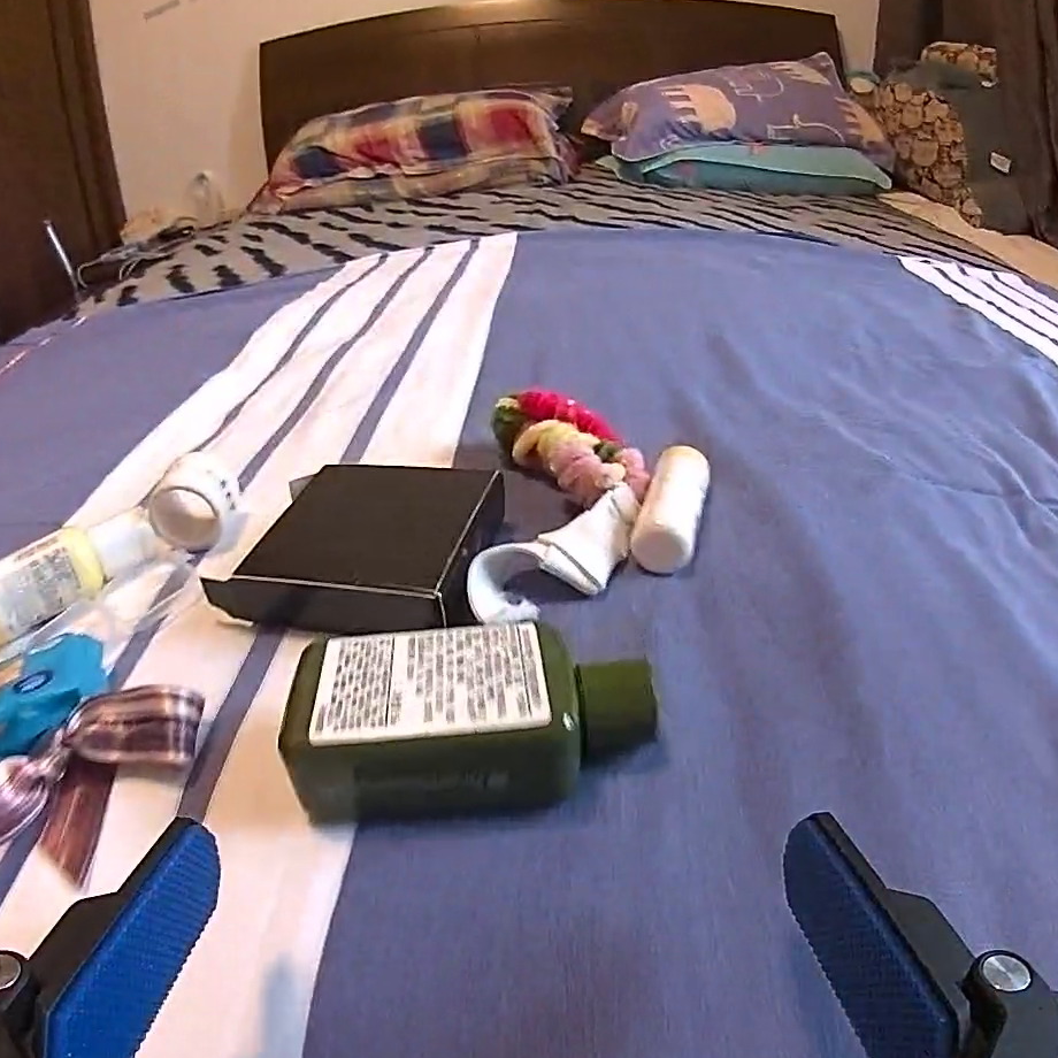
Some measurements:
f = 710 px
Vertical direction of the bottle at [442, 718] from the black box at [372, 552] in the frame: down
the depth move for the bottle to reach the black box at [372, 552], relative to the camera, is farther
